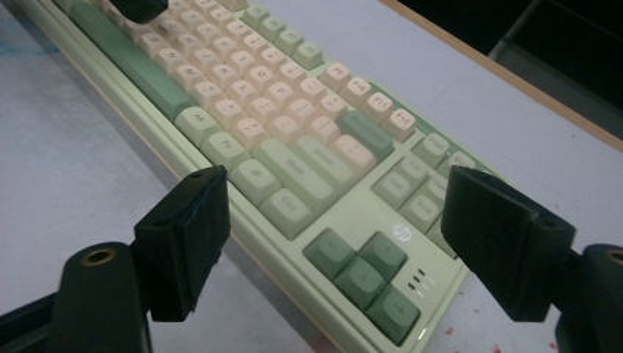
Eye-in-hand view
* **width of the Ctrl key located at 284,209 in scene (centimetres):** 2.1
